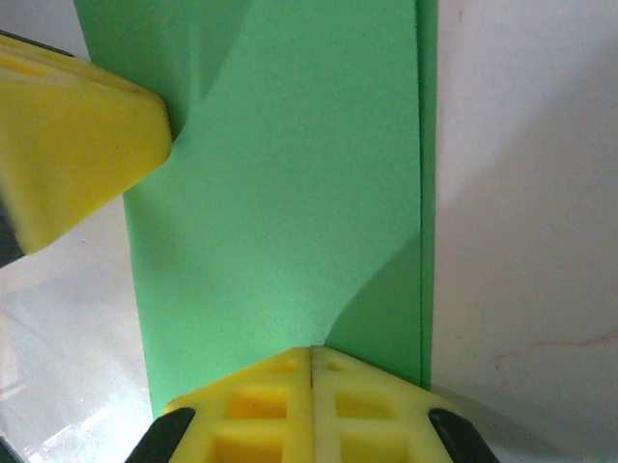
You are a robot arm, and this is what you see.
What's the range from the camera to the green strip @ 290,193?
Approximately 3.4 inches.
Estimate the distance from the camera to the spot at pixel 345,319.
3.4 inches, roughly.
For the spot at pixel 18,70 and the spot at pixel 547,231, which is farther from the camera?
The spot at pixel 18,70.
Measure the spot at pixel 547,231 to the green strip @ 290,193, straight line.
Straight line: 2.0 inches.
